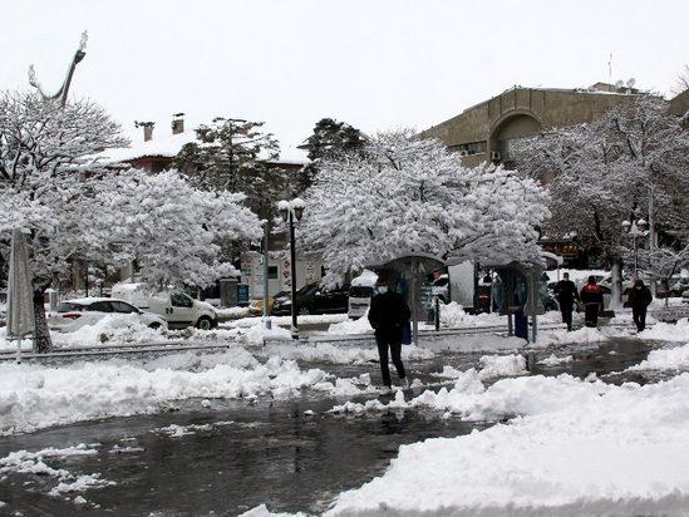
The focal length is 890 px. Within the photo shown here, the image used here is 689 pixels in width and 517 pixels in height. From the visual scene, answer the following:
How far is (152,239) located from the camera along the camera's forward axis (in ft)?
71.3

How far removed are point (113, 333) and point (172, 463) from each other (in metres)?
16.5

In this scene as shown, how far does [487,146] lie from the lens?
227 ft

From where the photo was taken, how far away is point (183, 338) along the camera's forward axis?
25.9m

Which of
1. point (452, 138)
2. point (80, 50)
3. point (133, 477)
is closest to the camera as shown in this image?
point (133, 477)

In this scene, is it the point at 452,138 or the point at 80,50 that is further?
the point at 452,138

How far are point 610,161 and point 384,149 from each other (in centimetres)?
1236

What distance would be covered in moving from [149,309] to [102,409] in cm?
1908

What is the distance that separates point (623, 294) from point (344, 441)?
35.8 m

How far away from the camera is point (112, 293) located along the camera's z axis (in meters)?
33.6

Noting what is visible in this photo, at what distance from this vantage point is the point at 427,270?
22.1m

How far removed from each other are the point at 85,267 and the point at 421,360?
893 centimetres

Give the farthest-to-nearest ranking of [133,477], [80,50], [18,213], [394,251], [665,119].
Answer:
[665,119] > [394,251] > [80,50] > [18,213] > [133,477]

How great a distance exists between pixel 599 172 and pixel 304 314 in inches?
607

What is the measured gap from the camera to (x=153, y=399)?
13.3 meters

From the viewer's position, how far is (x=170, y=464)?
9190mm

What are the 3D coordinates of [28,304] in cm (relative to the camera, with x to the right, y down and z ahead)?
(-588, 85, 1638)

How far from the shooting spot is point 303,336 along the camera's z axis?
84.1 feet

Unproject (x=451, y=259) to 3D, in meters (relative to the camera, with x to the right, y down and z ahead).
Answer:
(3.79, 0.02, 31.57)

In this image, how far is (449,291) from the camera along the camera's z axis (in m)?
38.7

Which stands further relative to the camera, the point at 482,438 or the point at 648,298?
the point at 648,298

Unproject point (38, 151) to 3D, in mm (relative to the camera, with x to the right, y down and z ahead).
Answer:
(-6837, -2396, 19672)

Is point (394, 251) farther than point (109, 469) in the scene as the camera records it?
Yes
